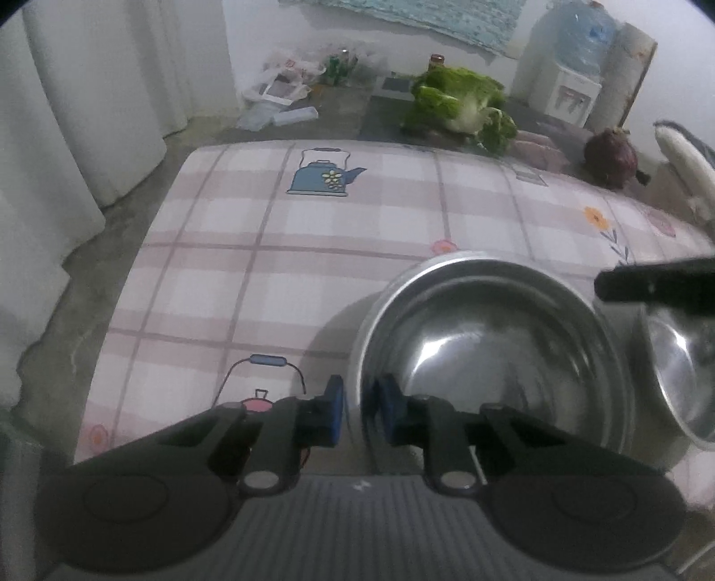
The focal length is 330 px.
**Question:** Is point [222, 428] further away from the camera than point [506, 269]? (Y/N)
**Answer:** N

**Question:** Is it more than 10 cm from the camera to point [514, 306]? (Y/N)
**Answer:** Y

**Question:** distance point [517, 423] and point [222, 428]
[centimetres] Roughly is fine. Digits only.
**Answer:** 8

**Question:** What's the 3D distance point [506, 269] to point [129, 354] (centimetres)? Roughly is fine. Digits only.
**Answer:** 25

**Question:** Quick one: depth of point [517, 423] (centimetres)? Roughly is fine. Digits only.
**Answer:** 8

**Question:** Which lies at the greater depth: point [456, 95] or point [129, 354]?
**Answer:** point [456, 95]

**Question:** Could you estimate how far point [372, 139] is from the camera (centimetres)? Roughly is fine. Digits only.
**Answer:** 40

